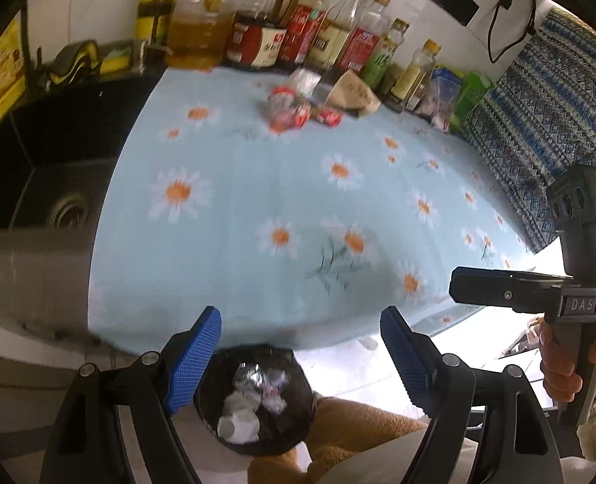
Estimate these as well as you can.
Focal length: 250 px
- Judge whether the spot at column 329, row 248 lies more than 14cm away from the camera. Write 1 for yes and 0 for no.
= 1
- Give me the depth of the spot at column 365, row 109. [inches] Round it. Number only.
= 14
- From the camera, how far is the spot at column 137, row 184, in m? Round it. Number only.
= 0.19
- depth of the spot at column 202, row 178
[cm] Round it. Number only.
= 22
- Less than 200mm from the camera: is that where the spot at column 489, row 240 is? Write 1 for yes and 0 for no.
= 0
